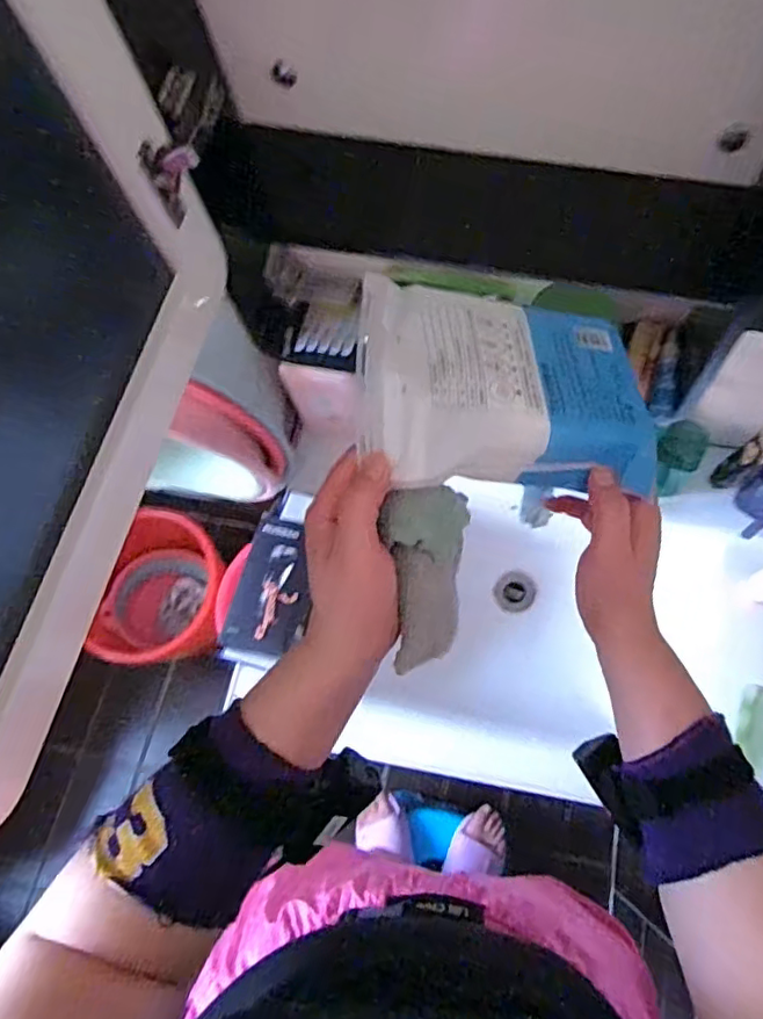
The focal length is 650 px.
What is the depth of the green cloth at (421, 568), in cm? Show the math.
Edge pixels: (421, 486), (433, 660)
Actual span ≈ 10.0 cm
Apparent span = √((433 - 421)² + (660 - 486)²) = 174 px
Distance from the camera = focal length · actual span / apparent span = 650 · 10.0 / 174 = 37.4 cm
